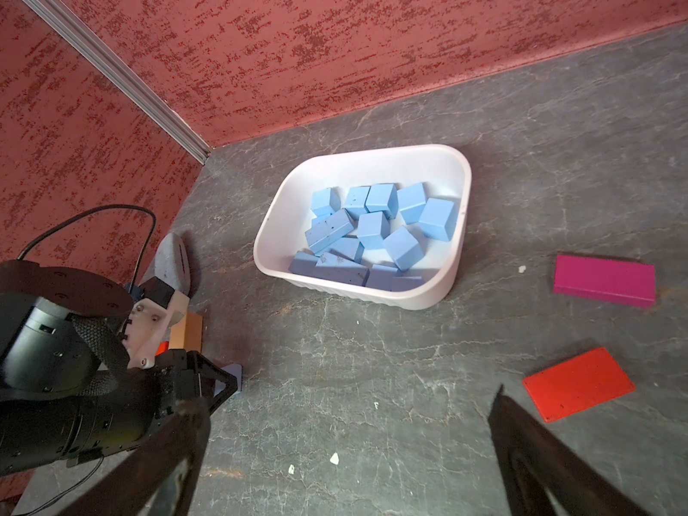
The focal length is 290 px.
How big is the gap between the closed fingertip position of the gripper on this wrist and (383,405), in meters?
0.198

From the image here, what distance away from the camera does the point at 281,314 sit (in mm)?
381

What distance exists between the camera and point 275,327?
1.231 feet

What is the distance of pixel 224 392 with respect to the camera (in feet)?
1.059

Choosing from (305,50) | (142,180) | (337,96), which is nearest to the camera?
(305,50)

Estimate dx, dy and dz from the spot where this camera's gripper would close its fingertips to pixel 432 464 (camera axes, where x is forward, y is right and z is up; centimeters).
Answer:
(14.1, 7.1, -10.7)

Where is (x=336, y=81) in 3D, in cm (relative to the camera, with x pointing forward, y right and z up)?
(49.7, -1.3, 28.6)

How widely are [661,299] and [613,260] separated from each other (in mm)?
39

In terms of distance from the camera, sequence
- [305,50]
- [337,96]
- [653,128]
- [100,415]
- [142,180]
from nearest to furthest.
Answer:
[100,415], [653,128], [305,50], [337,96], [142,180]

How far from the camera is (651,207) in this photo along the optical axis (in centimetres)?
24.6

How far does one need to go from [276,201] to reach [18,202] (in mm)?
477

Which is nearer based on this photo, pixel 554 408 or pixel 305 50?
pixel 554 408

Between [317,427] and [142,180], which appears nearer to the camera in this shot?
[317,427]

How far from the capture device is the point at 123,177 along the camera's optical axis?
0.625 meters

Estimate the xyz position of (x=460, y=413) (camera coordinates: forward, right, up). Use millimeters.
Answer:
(243, 98, -121)

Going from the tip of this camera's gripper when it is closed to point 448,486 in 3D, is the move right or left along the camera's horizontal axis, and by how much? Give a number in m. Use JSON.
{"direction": "right", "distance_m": 0.080}

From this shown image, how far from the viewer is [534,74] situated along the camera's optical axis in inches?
14.37

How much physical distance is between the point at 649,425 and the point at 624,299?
7.9 cm

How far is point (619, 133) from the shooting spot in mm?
284

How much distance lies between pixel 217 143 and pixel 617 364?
2.723 feet

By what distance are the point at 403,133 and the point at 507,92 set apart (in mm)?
139

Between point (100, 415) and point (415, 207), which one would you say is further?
point (415, 207)

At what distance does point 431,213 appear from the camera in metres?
0.307

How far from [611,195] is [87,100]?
84.5cm

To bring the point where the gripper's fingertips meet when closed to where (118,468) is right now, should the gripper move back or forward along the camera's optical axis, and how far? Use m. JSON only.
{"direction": "back", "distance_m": 0.029}

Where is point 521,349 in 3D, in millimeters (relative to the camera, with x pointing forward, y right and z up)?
(243, 149, -72)

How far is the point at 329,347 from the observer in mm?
327
